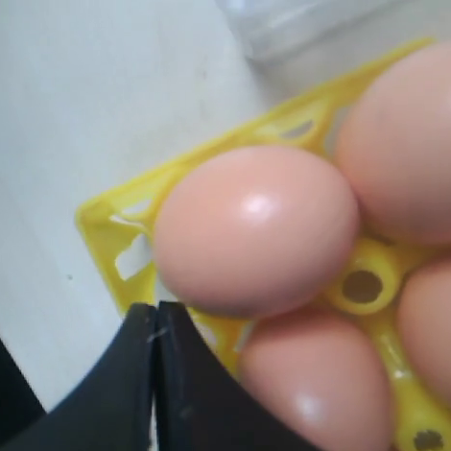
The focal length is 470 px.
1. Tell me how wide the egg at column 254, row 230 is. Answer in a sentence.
The egg at column 254, row 230 has a width of 5 centimeters.
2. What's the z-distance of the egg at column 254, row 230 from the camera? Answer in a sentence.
The camera sees the egg at column 254, row 230 at a depth of 10 centimeters.
